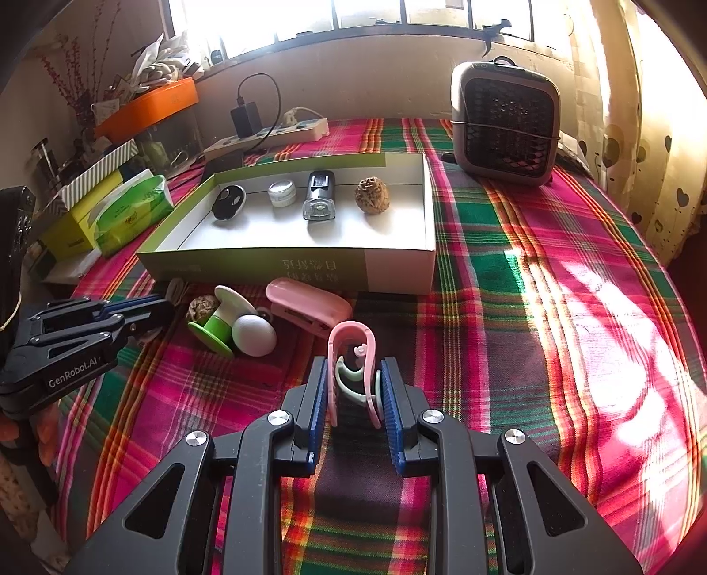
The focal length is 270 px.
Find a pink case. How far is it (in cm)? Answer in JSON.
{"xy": [309, 304], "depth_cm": 14.1}
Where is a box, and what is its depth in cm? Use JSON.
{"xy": [397, 270], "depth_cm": 15.0}
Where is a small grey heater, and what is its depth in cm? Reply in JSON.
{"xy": [506, 121], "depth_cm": 19.4}
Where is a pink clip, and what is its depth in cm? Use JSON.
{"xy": [351, 354], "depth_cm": 12.5}
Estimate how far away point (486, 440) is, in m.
0.067
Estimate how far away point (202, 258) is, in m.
0.170
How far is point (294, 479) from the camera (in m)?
0.102
